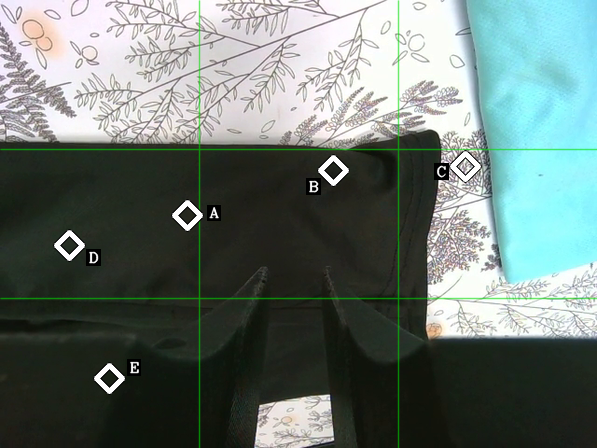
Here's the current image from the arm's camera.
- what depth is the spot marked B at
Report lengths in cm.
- 20.4 centimeters.
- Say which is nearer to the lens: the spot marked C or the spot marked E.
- The spot marked E.
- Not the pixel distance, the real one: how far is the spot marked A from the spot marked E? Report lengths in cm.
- 18.7 centimeters.
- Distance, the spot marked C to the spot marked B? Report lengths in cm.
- 8.0 centimeters.
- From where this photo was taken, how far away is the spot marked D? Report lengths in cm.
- 21.5 centimeters.
